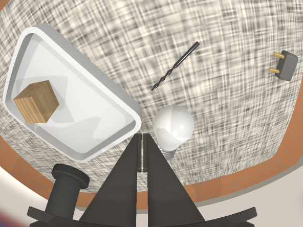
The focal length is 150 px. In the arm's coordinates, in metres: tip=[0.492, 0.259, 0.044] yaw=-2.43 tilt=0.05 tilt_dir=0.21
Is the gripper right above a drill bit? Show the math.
Drill bit: pixel (177, 64)
Where the gripper would land: (145, 86)
Offset right in the image ≈ 0.030 m
Offset up in the image ≈ 0.027 m
Image right, in the arm's axes = (cos(yaw), sin(yaw)) = (cos(-2.43), sin(-2.43)) = (-0.757, -0.653)
Image up, in the arm's axes = (-sin(yaw), cos(yaw)) = (0.653, -0.757)
Move = offset right × image right + offset up × image up = 0.030 × (-0.757, -0.653) + 0.027 × (0.653, -0.757) = (-0.005, -0.040) m
New position = tip + move = (0.492, 0.259) + (-0.005, -0.040) = (0.487, 0.219) m
Distance to move = √((-0.005)² + (-0.040)²) = 0.040 m
Lined up (within 0.02 m)? 0.040 ≥ 0.02, so no
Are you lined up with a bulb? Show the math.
Bulb: pixel (172, 129)
Where the gripper would land: (145, 86)
Offset right in the image ≈ 0.026 m
Offset up in the image ≈ -0.021 m
Image right, in the arm's axes = (cos(yaw), sin(yaw)) = (cos(-2.43), sin(-2.43)) = (-0.757, -0.653)
Image up, in the arm's axes = (-sin(yaw), cos(yaw)) = (0.653, -0.757)
Move = offset right × image right + offset up × image up = 0.026 × (-0.757, -0.653) + (-0.021) × (0.653, -0.757) = (-0.033, -0.001) m
New position = tip + move = (0.492, 0.259) + (-0.033, -0.001) = (0.459, 0.258) m
Distance to move = √((-0.033)² + (-0.001)²) = 0.033 m
Lined up (within 0.02 m)? 0.033 ≥ 0.02, so no
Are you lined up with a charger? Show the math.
Charger: pixel (285, 65)
Where the gripper would land: (145, 86)
Offset right in the image ≈ 0.158 m
Offset up in the image ≈ 0.045 m
Image right, in the arm's axes = (cos(yaw), sin(yaw)) = (cos(-2.43), sin(-2.43)) = (-0.757, -0.653)
Image up, in the arm's axes = (-sin(yaw), cos(yaw)) = (0.653, -0.757)
Move = offset right × image right + offset up × image up = 0.158 × (-0.757, -0.653) + 0.045 × (0.653, -0.757) = (-0.090, -0.137) m
New position = tip + move = (0.492, 0.259) + (-0.090, -0.137) = (0.402, 0.122) m
Distance to move = √((-0.090)² + (-0.137)²) = 0.164 m
Lined up (within 0.02 m)? 0.164 ≥ 0.02, so no
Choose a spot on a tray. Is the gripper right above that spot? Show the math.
Tray: pixel (77, 98)
Where the gripper would land: (145, 86)
Offset right in the image ≈ -0.077 m
Offset up in the image ≈ -0.014 m
Image right, in the arm's axes = (cos(yaw), sin(yaw)) = (cos(-2.43), sin(-2.43)) = (-0.757, -0.653)
Image up, in the arm's axes = (-sin(yaw), cos(yaw)) = (0.653, -0.757)
Move = offset right × image right + offset up × image up = -0.077 × (-0.757, -0.653) + (-0.014) × (0.653, -0.757) = (0.049, 0.061) m
New position = tip + move = (0.492, 0.259) + (0.049, 0.061) = (0.541, 0.320) m
Distance to move = √(0.049² + 0.061²) = 0.078 m
Lined up (within 0.02 m)? 0.078 ≥ 0.02, so no
